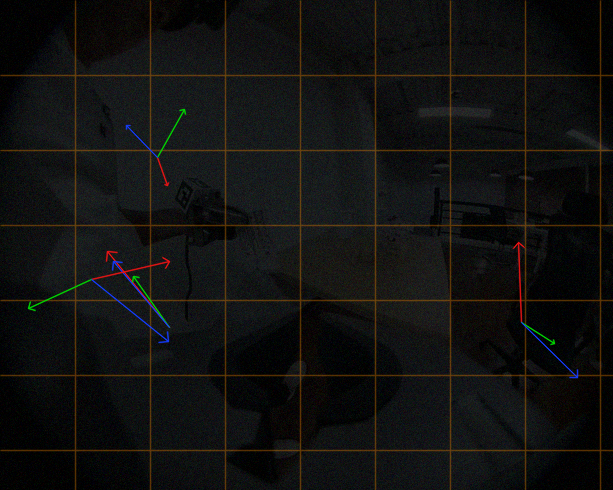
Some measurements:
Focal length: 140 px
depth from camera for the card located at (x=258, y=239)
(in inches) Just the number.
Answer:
11.8
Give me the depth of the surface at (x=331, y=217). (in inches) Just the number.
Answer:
59.9
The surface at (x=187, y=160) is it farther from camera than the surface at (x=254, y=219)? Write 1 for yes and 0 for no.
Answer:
1
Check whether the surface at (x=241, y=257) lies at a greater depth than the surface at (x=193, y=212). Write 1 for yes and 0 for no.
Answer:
1
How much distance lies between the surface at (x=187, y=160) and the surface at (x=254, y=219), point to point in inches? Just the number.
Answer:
27.3
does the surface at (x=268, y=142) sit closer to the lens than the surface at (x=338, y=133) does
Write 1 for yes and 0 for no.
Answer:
1
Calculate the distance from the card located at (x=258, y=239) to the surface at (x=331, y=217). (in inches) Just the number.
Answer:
51.2
